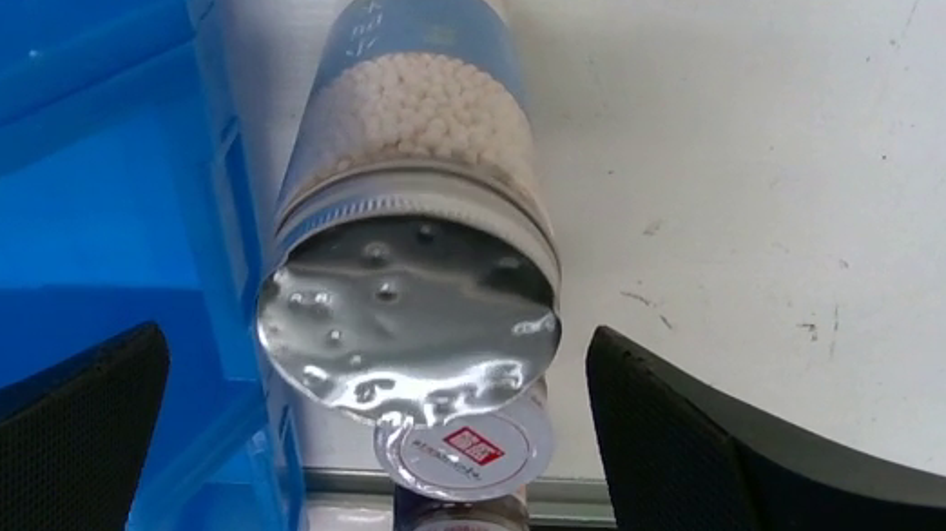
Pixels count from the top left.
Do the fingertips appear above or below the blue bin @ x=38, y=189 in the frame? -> below
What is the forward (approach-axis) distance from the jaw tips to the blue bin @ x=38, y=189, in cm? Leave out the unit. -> 12.5
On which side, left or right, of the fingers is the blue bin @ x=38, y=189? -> left
